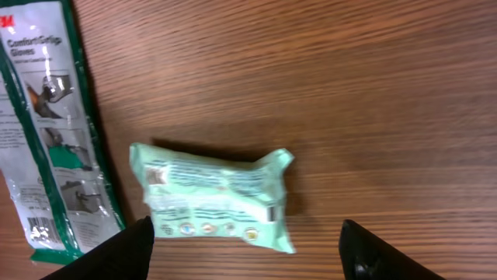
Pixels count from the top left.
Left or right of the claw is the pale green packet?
left

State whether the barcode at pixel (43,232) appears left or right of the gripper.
left

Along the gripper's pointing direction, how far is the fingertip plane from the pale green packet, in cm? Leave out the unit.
7.6

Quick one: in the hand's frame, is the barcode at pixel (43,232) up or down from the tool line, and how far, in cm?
13.4 down

